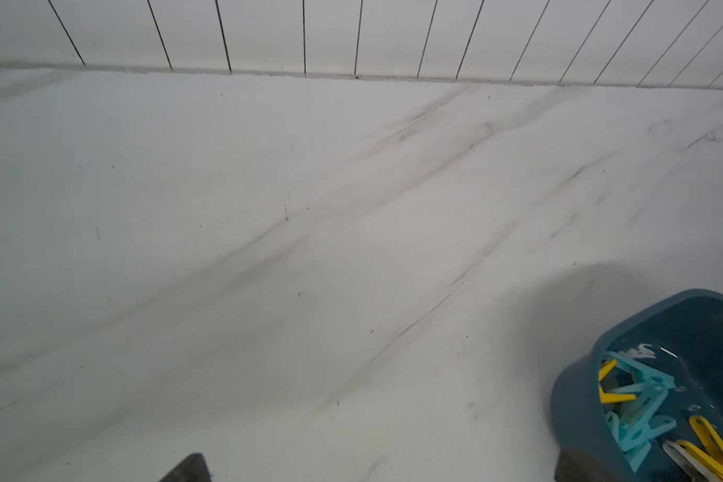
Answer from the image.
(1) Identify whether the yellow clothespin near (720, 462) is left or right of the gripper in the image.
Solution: right
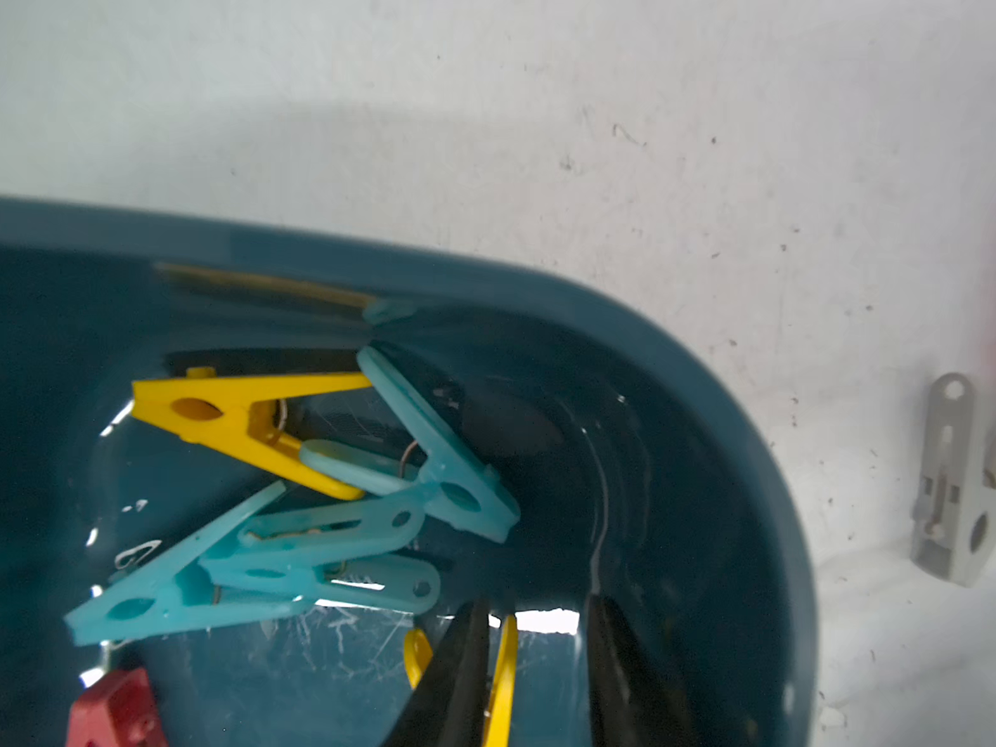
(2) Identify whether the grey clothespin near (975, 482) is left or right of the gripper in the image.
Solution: right
